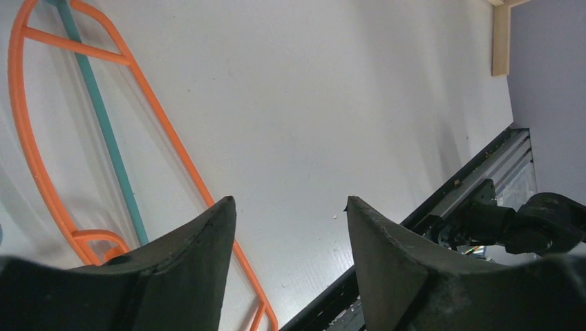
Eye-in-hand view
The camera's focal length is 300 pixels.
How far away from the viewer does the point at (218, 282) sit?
Looks like 4.5 inches.
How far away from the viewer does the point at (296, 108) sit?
Looks like 12.3 inches.
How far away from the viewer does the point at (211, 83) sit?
Looks like 10.3 inches.
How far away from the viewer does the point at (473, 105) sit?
Looks like 20.5 inches.
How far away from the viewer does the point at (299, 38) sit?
Looks like 12.3 inches.
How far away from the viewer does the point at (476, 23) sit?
Looks like 20.4 inches.
